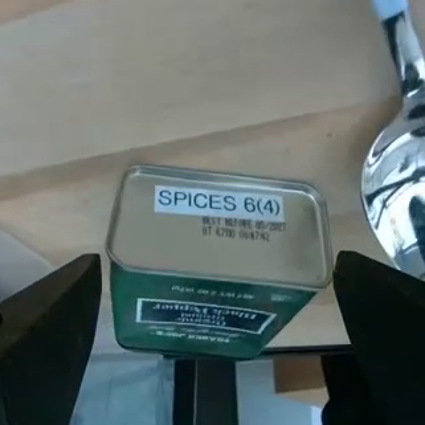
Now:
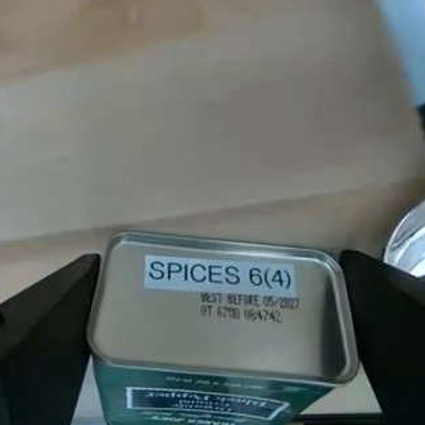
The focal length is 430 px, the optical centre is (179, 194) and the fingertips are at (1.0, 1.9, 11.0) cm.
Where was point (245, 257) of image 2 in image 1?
[241, 188]
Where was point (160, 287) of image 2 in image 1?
[168, 211]
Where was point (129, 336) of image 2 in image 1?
[142, 248]
